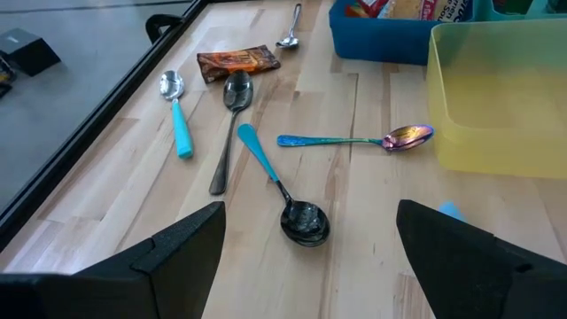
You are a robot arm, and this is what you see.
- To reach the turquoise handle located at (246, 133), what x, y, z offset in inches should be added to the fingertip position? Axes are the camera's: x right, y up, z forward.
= (-2.4, 2.2, 10.2)
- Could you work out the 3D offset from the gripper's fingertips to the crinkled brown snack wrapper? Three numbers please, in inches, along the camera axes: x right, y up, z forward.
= (-2.4, 7.2, 14.0)
